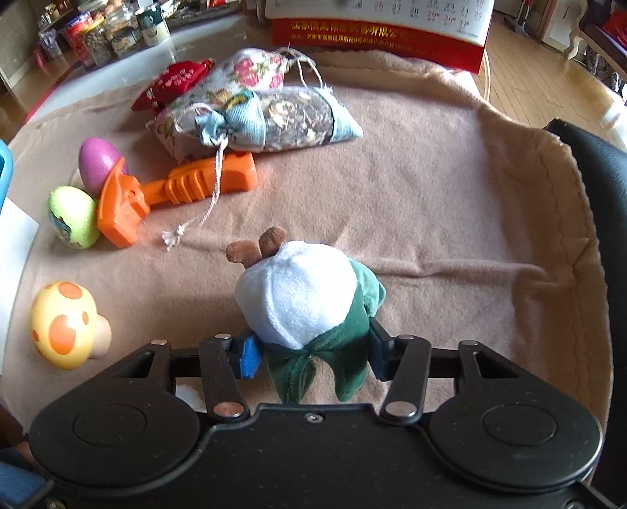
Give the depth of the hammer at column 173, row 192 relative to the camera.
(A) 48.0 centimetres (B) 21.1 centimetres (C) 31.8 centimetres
B
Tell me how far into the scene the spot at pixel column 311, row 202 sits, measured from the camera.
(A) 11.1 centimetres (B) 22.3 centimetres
B
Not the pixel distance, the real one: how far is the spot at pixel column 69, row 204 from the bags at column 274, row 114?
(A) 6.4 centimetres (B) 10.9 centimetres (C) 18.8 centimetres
C
